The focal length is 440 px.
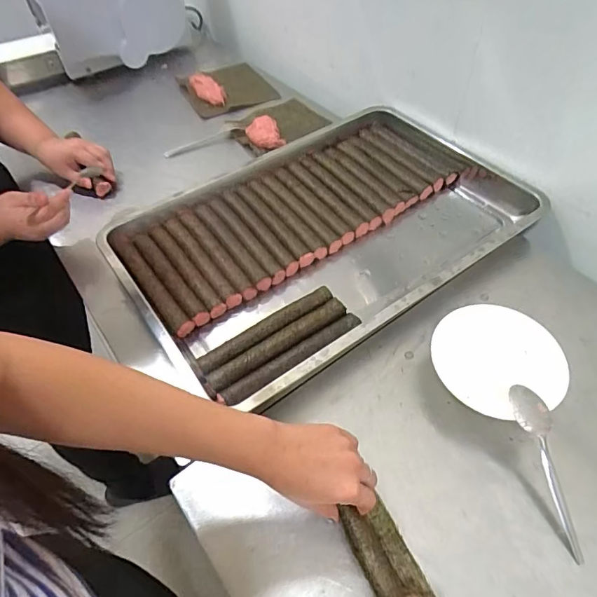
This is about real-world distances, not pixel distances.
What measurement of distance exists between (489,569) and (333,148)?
2.145 feet

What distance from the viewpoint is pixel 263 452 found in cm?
36.6

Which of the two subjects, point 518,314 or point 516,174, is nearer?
point 518,314

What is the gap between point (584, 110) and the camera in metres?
0.569

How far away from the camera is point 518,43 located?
0.592 meters

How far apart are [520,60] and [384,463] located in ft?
1.824

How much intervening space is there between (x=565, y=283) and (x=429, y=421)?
1.019 ft

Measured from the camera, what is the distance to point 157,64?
3.420 feet

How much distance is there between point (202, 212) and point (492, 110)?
0.471 m

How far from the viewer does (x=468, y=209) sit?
2.327 feet

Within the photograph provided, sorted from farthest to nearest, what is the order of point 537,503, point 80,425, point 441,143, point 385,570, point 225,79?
point 225,79 > point 441,143 > point 537,503 > point 385,570 > point 80,425

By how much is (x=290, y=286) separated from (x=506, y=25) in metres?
0.456

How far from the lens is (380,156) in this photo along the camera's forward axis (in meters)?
0.781

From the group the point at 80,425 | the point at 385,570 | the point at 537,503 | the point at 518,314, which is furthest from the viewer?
the point at 518,314

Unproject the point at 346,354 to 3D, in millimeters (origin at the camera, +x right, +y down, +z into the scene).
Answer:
(61, 71, 565)

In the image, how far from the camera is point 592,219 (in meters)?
0.610

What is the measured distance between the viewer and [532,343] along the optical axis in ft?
1.684

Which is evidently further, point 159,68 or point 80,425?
point 159,68

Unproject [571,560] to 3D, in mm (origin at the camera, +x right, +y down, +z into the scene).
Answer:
(258, 247, 418)

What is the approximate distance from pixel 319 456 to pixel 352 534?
9.4 centimetres

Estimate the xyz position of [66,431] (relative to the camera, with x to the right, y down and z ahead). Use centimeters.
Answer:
(-17.0, 9.7, 32.5)

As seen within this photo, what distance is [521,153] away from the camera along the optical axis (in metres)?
0.661

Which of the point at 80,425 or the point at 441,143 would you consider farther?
the point at 441,143
